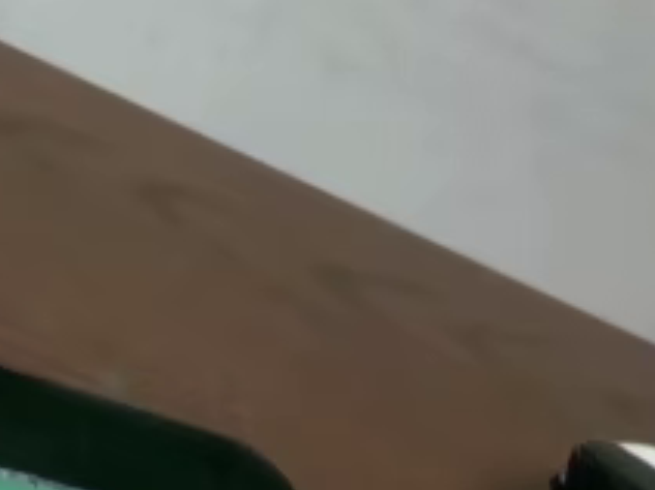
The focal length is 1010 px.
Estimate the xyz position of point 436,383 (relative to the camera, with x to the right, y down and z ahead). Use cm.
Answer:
(5.3, 6.9, 54.0)

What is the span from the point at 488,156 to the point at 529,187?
0.115 feet

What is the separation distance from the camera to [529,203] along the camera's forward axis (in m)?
0.68

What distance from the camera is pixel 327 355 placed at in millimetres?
503

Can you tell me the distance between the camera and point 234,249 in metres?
0.54

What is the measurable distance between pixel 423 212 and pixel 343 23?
0.14 meters

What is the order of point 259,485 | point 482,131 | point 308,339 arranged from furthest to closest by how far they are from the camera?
point 482,131, point 308,339, point 259,485

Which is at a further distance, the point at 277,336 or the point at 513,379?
the point at 513,379

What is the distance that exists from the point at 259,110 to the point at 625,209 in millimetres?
245

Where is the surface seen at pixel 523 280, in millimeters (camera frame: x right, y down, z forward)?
(126, 22, 706)

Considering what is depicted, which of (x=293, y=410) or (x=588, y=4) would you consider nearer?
(x=293, y=410)

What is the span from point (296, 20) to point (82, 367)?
0.28 metres

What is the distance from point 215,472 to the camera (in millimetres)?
337

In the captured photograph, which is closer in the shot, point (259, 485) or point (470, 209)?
point (259, 485)

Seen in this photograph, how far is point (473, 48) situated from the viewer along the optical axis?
618mm

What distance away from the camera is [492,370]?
1.922 feet

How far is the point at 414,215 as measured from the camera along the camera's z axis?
672 millimetres

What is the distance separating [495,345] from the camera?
0.61 m

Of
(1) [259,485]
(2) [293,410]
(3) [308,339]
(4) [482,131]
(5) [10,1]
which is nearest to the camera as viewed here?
(1) [259,485]

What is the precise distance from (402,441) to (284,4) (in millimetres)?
262

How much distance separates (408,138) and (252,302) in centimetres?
18.9

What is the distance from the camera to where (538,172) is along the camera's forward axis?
0.67 meters

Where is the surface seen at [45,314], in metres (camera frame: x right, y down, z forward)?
(-0.116, 0.029, 0.407)
